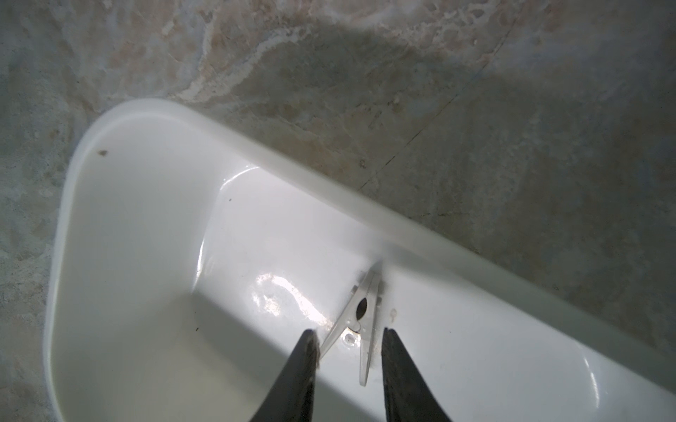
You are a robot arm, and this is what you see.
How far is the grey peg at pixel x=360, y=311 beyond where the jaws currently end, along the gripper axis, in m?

0.028 meters

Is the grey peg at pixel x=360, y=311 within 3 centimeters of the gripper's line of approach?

Yes

